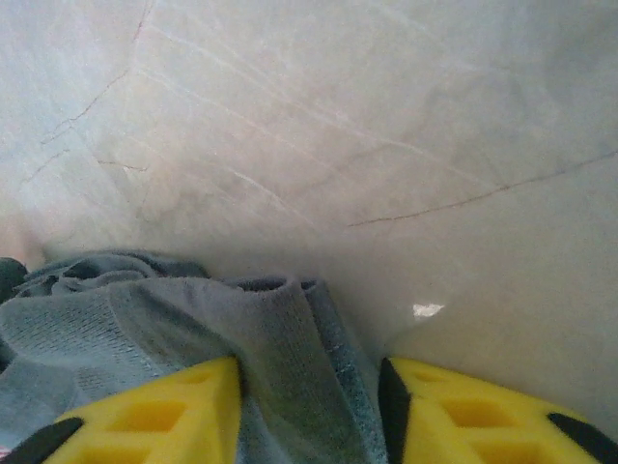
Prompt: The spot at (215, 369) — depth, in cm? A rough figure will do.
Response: 8

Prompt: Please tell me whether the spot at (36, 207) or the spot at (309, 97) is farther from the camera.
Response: spot at (36, 207)

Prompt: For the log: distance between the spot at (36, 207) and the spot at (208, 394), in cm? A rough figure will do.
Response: 16

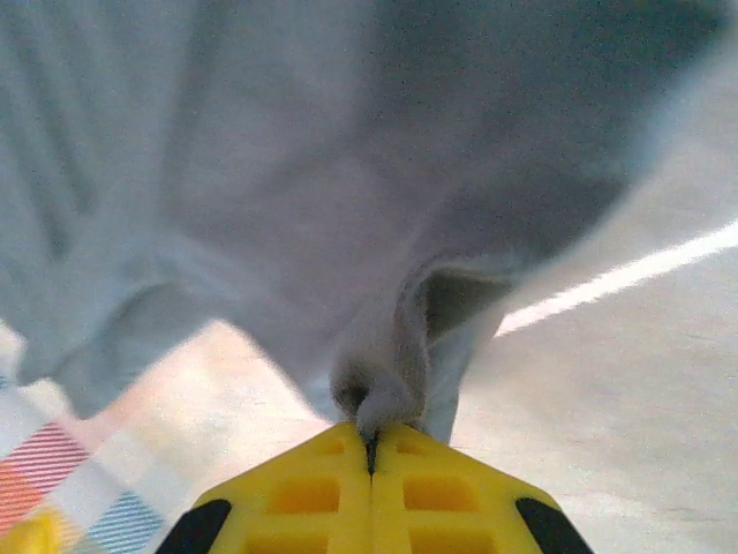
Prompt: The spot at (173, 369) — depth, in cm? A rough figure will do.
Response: 33

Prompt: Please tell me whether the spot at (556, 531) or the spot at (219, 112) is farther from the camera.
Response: spot at (219, 112)

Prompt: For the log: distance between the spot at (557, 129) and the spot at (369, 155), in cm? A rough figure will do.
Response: 5

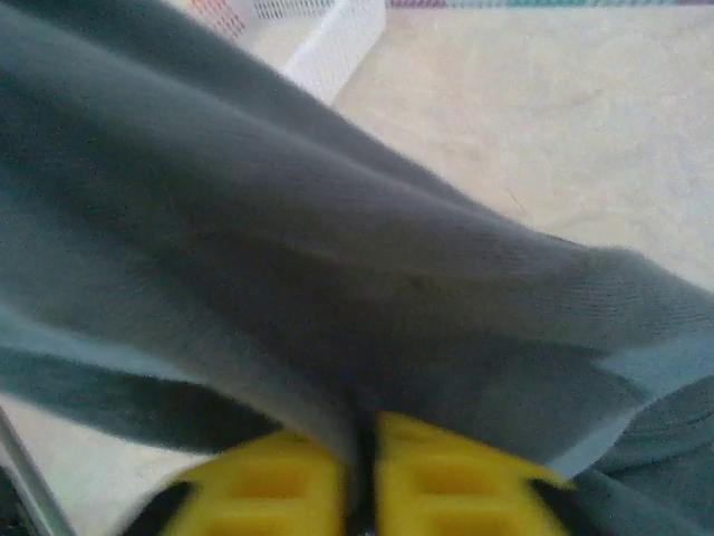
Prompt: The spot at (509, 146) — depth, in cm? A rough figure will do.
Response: 41

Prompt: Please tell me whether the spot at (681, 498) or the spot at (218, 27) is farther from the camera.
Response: spot at (218, 27)

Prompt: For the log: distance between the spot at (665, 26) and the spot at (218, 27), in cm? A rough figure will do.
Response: 60

